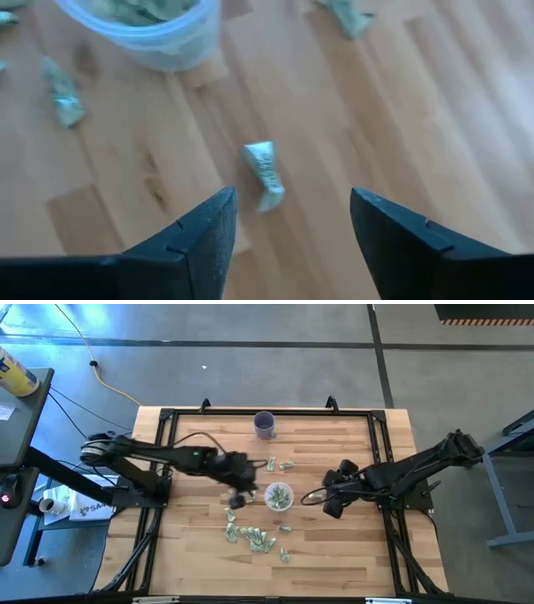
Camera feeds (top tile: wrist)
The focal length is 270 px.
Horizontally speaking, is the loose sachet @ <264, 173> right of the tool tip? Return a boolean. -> False
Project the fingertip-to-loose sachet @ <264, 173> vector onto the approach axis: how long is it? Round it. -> 4 inches
